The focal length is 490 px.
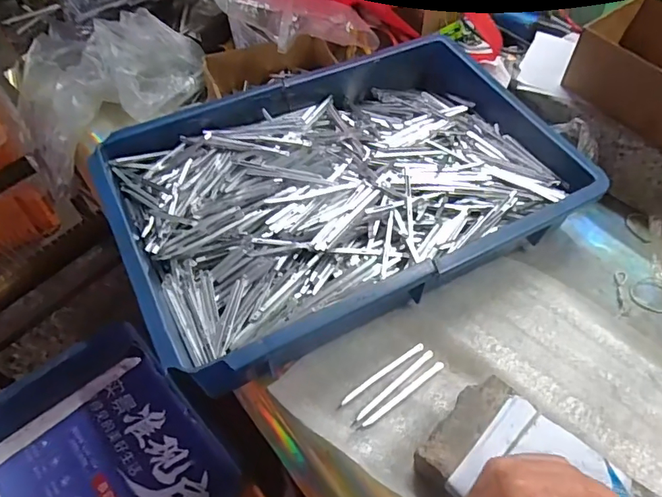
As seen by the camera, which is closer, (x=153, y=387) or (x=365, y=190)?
(x=365, y=190)

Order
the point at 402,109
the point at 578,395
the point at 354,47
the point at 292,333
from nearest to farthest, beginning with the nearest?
the point at 292,333
the point at 578,395
the point at 402,109
the point at 354,47

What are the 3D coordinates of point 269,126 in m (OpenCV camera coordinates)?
(-0.064, -0.128, 0.516)

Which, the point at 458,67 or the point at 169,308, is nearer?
the point at 169,308

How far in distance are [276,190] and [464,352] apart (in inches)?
9.02

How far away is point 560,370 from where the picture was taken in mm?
411

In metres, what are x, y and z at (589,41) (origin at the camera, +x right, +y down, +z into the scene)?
(0.258, -0.207, 0.479)

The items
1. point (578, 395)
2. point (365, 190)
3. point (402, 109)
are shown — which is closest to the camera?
point (578, 395)

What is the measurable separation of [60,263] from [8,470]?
0.314 metres

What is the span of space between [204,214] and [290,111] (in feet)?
0.533

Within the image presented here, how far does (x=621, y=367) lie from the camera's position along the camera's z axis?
414 mm

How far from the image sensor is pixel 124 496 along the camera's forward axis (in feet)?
1.973

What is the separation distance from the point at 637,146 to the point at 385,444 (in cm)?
38.8

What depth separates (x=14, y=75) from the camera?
65.9cm

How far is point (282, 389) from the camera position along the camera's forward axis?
0.406 meters

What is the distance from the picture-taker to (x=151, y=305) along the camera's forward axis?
385 mm

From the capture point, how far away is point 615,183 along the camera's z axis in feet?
1.722

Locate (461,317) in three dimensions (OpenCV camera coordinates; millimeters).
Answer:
(120, 63, 446)

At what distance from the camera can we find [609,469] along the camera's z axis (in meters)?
0.334

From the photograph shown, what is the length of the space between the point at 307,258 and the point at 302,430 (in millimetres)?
150

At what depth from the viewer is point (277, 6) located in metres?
0.539

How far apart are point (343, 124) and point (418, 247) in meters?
0.165

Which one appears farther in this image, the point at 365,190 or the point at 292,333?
the point at 365,190
